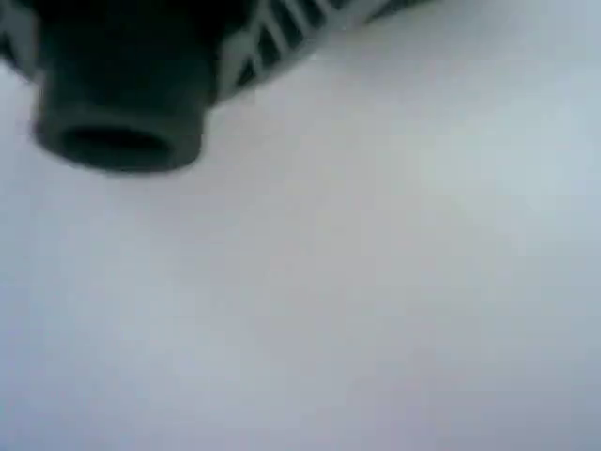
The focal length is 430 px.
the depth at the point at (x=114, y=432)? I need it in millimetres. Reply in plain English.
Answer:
About 195 mm from the camera.
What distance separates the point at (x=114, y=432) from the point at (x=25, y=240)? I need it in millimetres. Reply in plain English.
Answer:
Close to 95 mm.
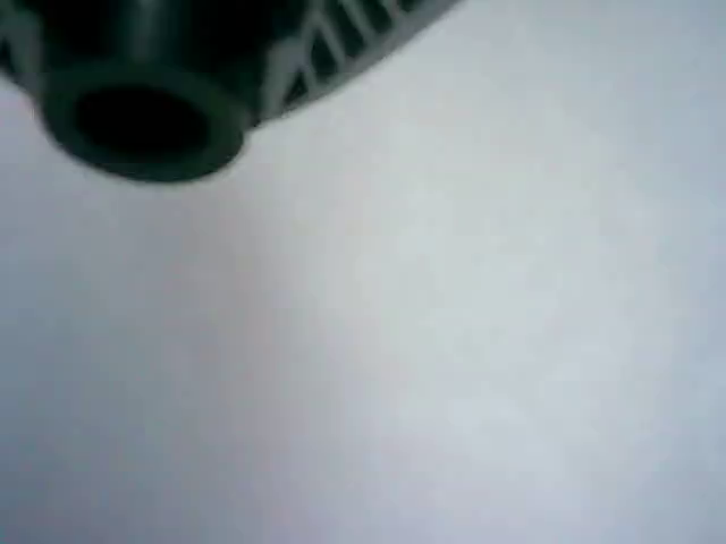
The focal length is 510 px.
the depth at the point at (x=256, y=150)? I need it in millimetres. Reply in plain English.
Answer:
About 153 mm from the camera.
